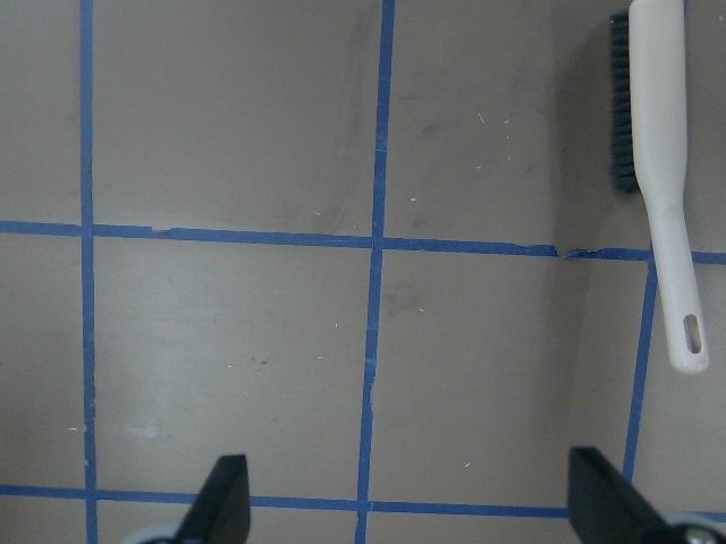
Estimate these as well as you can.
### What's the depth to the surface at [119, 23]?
~0.416 metres

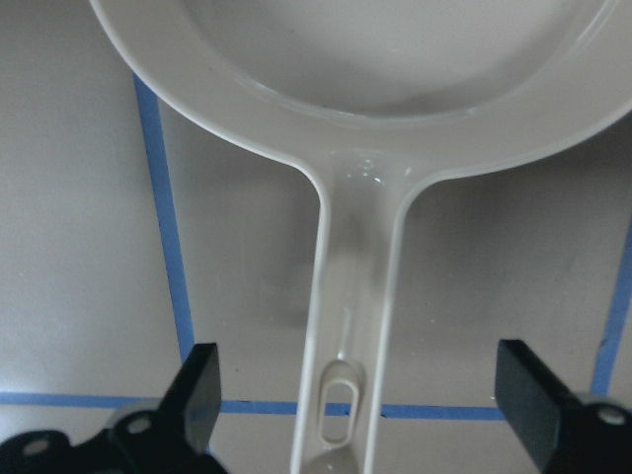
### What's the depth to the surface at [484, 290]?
~0.241 metres

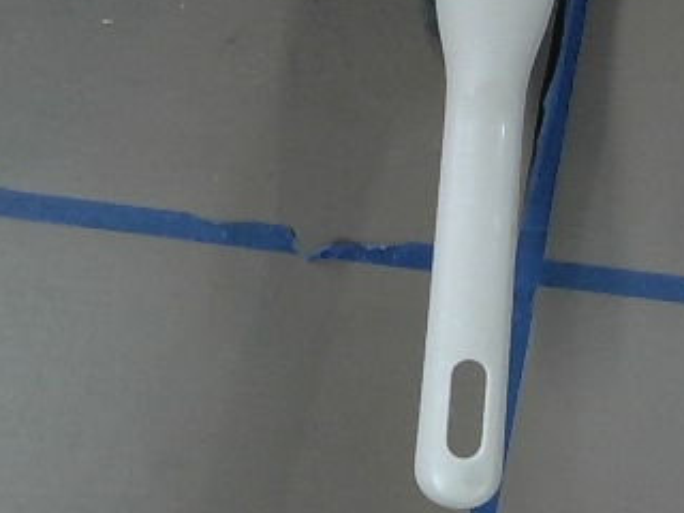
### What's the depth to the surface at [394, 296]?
~0.355 metres

